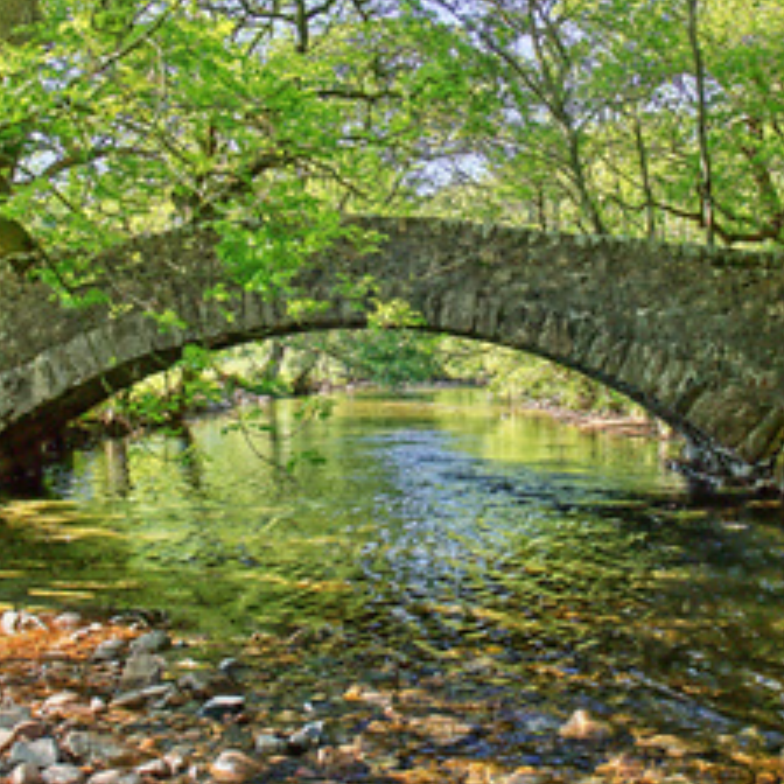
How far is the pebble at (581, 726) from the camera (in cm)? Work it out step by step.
Opposite edges: (559, 728), (610, 731)
True size ~ 21.7 cm
Size in pixels = sqrt((610 - 559)**2 + (731 - 728)**2) = 51 px
Focal length ~ 920 px
Distance from the camera = focal length * true size / size in pixels = 920 * 21.7 / 51 = 391.5 cm
